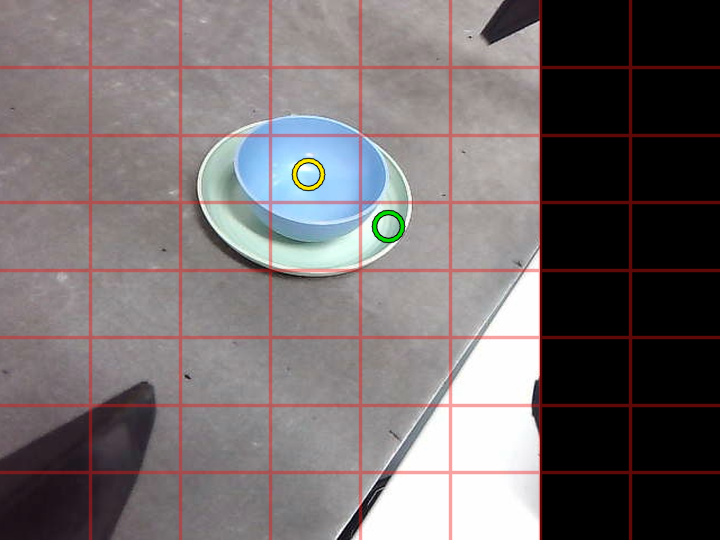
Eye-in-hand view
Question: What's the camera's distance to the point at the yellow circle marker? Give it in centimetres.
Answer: 50.5 cm.

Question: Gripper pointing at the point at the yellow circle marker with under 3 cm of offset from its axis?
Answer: Nope.

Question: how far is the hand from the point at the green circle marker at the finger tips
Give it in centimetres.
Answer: 38.2 cm.

